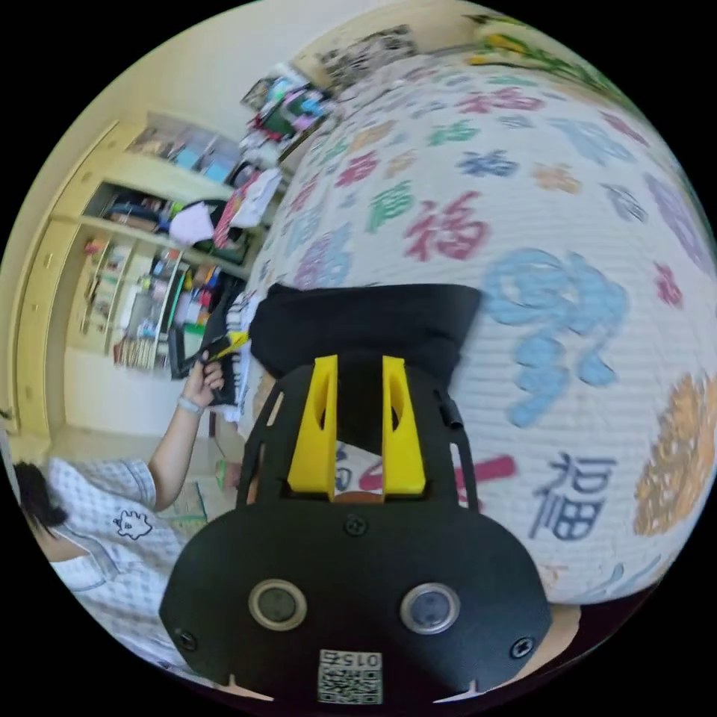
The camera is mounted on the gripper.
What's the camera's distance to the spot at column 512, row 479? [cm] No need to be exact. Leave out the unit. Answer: 15
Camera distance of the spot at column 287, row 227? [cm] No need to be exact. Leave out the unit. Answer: 60
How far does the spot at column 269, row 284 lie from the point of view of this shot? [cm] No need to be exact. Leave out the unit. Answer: 57
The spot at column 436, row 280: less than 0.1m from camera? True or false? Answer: False
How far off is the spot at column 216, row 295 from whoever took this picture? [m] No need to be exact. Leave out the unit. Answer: 1.97
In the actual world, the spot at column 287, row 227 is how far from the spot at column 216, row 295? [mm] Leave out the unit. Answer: 1953
